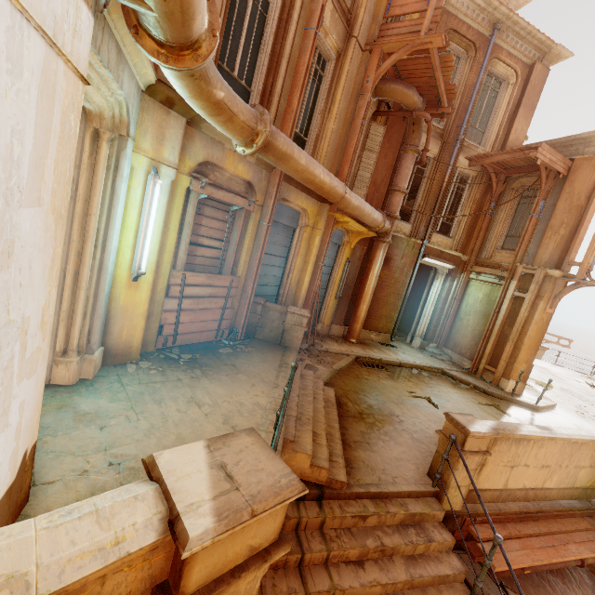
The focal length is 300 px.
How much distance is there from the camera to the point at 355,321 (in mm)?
11422

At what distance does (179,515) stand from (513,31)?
1689 cm

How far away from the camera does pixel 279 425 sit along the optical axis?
252cm

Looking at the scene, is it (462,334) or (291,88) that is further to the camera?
(462,334)

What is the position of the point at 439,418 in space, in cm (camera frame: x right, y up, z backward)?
(356, -305, -747)

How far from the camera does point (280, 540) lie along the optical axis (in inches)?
71.1

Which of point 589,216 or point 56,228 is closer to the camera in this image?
point 56,228

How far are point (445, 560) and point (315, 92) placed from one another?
975 centimetres

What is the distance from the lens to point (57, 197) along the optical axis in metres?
1.83

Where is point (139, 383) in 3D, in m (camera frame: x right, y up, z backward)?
(-2.30, -1.26, -4.35)

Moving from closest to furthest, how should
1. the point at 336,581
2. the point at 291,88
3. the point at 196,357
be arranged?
the point at 336,581, the point at 196,357, the point at 291,88

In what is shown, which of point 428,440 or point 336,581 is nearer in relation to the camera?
point 336,581

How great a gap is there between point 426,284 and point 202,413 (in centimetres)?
1300

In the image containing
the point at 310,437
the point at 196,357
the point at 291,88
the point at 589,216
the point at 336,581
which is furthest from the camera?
the point at 589,216

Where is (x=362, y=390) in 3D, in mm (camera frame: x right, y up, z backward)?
(1709, -2471, -7867)

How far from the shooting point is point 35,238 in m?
1.70

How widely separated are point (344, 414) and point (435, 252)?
8.87 m

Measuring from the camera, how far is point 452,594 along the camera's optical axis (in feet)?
13.0

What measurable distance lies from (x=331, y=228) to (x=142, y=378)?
6160 millimetres

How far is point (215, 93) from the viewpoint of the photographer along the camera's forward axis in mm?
3420

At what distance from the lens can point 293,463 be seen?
428cm

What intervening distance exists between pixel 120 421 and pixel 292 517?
2.45 meters

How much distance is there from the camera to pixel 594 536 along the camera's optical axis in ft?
18.3
